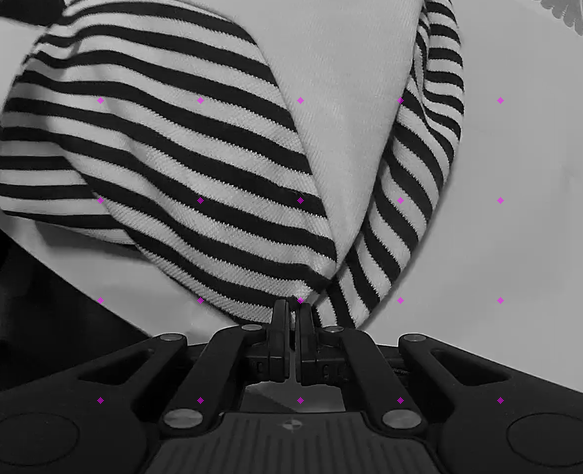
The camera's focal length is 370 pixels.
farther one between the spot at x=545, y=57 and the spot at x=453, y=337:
spot at x=545, y=57
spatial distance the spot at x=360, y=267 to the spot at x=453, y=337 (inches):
3.0
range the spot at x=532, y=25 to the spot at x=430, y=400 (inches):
14.3
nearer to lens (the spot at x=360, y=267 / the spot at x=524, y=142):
spot at x=360, y=267
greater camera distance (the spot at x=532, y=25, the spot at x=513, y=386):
spot at x=532, y=25
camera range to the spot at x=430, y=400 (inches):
2.8
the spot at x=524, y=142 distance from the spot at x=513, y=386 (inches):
8.9
